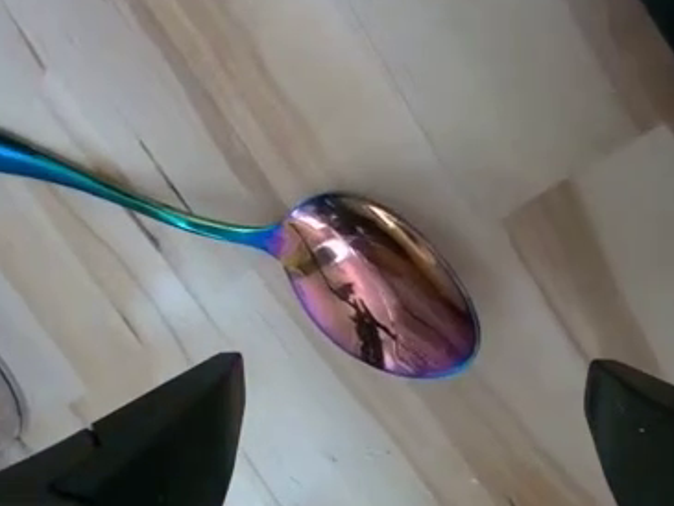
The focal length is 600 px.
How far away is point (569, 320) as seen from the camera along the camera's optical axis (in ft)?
0.461

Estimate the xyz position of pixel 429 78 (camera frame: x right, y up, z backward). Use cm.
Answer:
(2.1, 4.0, -13.8)

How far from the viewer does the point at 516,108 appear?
0.131m

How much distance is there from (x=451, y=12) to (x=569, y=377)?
0.297 ft

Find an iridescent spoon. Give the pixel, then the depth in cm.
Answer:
[381, 309], 13.9 cm

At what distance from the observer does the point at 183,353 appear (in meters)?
0.210

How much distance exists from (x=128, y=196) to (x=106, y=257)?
0.033 metres

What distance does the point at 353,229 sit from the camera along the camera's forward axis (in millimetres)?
143

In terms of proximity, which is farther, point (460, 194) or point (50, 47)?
point (50, 47)

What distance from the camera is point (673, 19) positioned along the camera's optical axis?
0.110m

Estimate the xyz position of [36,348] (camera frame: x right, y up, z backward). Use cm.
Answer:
(-12.5, -4.0, -25.3)

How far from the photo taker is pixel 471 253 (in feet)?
0.482

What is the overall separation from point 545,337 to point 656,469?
0.064 m

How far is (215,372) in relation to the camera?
0.095 metres

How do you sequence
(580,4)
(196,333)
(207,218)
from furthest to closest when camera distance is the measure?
(196,333), (207,218), (580,4)

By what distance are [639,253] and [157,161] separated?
136mm

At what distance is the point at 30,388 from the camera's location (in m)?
0.266

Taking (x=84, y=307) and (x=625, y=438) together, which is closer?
(x=625, y=438)
